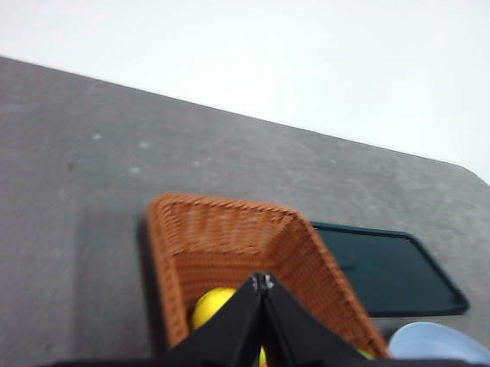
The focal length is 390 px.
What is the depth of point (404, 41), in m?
0.83
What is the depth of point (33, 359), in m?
0.30
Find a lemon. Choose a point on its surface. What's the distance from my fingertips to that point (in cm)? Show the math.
Where the fingertips would meet: pixel (265, 299), depth ≈ 12.3 cm
Lemon: pixel (210, 302), depth ≈ 32.7 cm
Ahead = object depth - fingertip depth = 32.7 - 12.3 = 20.4 cm
Right of the fingertips ≈ -4.4 cm
Down from the fingertips ≈ 5.1 cm
Total distance = sqrt(ahead^2 + right^2 + down^2) = sqrt(20.4^2 + (-4.4)^2 + 5.1^2) = 21.5 cm
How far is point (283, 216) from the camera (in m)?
0.48
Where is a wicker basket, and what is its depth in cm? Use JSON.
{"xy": [210, 242], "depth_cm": 44.7}
